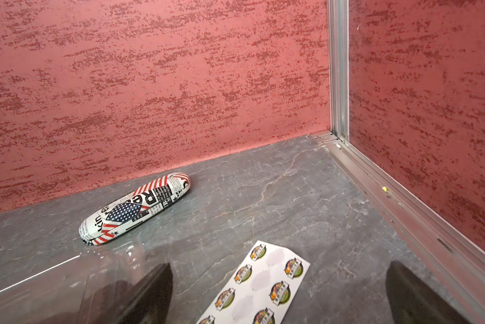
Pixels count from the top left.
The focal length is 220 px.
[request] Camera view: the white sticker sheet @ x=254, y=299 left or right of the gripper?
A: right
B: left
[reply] B
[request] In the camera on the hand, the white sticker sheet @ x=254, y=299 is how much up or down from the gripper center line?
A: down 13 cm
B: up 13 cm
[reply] A
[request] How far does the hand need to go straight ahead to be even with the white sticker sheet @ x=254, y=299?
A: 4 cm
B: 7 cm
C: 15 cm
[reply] B
